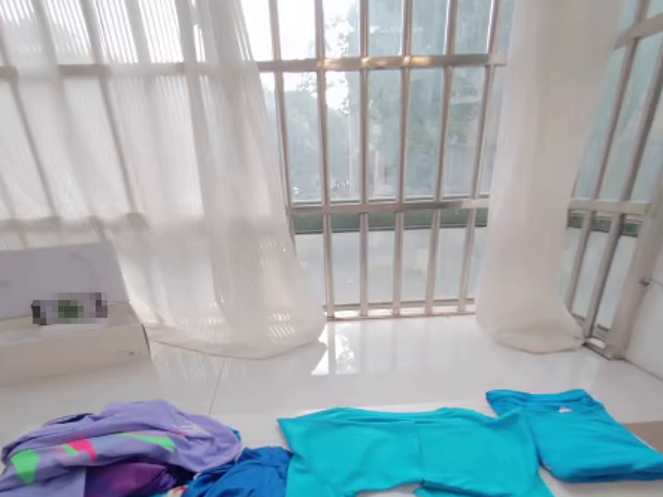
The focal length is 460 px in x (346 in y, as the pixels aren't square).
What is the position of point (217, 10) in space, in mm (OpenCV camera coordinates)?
(-244, -632, 1142)

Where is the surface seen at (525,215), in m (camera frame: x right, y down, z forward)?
(0.468, -0.091, 1.197)

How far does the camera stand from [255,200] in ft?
4.008

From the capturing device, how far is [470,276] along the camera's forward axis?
1.372 meters

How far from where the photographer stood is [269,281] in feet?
4.056

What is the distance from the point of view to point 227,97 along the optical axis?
117.8cm

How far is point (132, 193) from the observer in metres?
1.235

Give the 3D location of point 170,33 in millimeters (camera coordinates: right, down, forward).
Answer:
(-349, -585, 1149)

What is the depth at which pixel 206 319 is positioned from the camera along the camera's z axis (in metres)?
1.209

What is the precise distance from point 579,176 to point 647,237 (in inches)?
10.81

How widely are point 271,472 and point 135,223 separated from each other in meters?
0.981

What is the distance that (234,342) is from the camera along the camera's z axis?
1170 mm

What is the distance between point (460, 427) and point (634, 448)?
0.688 feet

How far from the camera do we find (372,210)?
1.307 meters

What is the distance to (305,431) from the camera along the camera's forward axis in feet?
2.006
